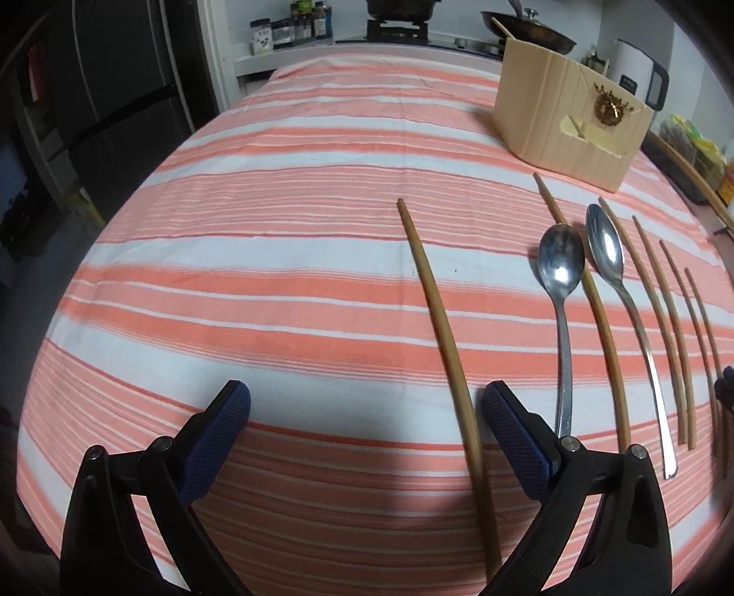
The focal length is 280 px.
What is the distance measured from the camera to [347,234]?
0.530 feet

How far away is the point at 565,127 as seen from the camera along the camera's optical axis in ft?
0.575

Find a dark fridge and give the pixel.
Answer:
(92, 92)

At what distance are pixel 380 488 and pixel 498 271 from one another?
0.408ft

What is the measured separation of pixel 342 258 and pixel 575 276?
5.39 inches

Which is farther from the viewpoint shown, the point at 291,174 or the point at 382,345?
the point at 291,174

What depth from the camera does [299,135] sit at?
239 millimetres

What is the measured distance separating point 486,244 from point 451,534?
15.3cm

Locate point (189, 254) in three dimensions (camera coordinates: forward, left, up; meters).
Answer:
(0.157, 0.113, 0.032)

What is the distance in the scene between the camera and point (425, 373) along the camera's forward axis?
0.116m

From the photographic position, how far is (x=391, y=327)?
12.8cm

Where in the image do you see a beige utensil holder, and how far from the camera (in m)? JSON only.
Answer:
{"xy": [564, 124], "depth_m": 0.174}

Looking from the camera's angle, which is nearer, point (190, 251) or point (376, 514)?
point (376, 514)

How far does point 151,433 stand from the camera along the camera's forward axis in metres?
0.096

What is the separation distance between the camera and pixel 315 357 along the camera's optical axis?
0.120m

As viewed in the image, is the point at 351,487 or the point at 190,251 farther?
the point at 190,251

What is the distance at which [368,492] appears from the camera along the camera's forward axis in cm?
8.9

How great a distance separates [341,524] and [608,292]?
0.203 metres

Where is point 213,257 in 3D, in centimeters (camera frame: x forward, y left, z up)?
(15.4, 9.2, 2.8)
